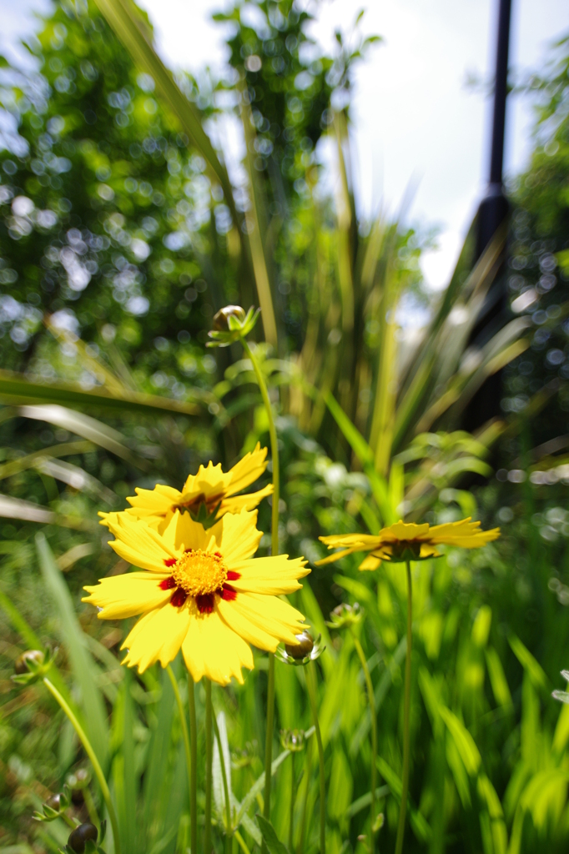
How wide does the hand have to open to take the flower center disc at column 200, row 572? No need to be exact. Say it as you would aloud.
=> one centimetre
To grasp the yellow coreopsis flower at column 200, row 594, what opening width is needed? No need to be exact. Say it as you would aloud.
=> five centimetres
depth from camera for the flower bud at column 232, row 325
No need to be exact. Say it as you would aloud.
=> fourteen centimetres
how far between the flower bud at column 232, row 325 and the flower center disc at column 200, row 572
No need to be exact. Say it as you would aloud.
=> six centimetres
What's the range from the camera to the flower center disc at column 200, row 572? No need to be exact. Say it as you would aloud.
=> twelve centimetres
